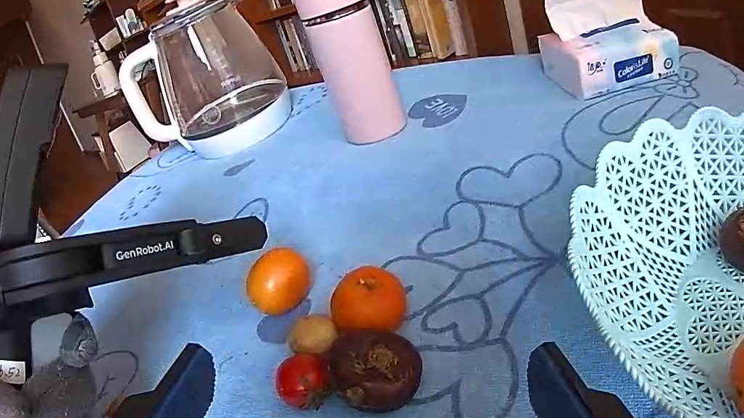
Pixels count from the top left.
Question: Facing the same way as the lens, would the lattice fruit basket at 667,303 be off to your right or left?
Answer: Right.

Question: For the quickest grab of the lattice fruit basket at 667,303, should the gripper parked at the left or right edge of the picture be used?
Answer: Right.

